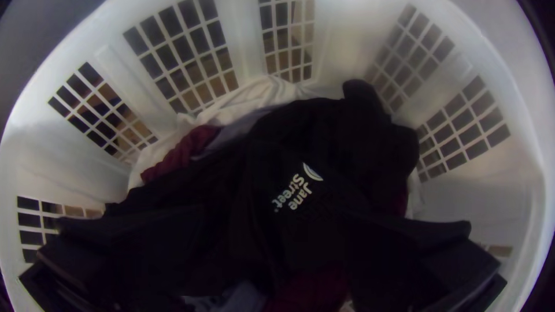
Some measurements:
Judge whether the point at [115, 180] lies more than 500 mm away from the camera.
no
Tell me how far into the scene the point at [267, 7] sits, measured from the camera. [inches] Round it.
7 in
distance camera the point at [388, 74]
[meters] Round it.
0.23 m
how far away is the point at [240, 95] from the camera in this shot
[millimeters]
281 mm
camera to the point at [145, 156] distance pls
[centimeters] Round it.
27 cm
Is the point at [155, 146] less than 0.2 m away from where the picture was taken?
no
